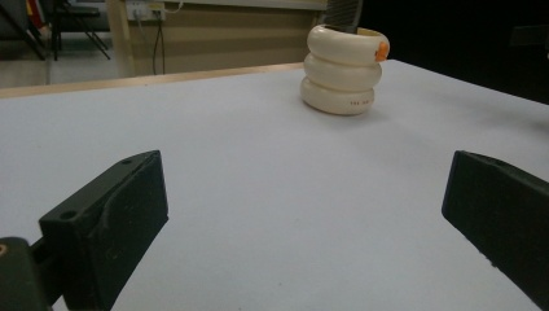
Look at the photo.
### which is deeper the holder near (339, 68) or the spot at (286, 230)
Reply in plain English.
Measured from the camera, the farther of the holder near (339, 68) and the spot at (286, 230) is the holder near (339, 68).

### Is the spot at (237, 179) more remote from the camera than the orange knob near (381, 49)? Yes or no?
no

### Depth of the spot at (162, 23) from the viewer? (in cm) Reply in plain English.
Seen from the camera, the spot at (162, 23) lies at a depth of 138.9 centimetres.

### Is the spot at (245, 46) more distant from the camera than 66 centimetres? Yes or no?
yes

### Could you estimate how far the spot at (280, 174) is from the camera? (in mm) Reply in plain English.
The range from the camera to the spot at (280, 174) is 248 millimetres.

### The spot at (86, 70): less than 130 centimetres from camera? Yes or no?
no

